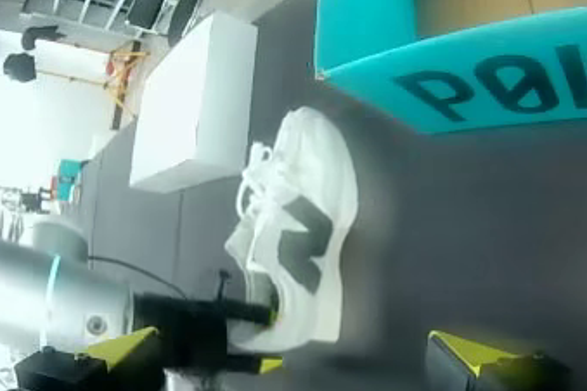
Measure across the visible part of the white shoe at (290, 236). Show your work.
Real size ≈ 28.5 cm
Edges: (273, 351), (309, 110)
Apparent size = √((309 - 273)² + (351 - 110)²) = 244 px
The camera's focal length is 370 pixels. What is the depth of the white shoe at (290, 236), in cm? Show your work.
Depth = focal length · real size / apparent size = 370 · 28.5 / 244 = 43.2 cm
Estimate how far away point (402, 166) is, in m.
0.380
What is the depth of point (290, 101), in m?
0.541
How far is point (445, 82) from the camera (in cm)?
23.2
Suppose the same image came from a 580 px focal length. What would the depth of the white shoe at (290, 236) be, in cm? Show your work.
Depth = focal length · real size / apparent size = 580 · 28.5 / 244 = 67.7 cm
